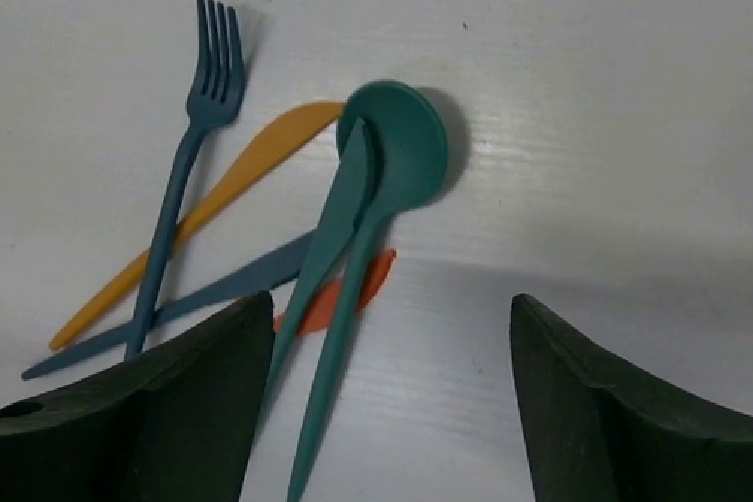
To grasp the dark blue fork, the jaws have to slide left.
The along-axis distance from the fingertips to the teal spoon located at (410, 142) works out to 0.06 m.
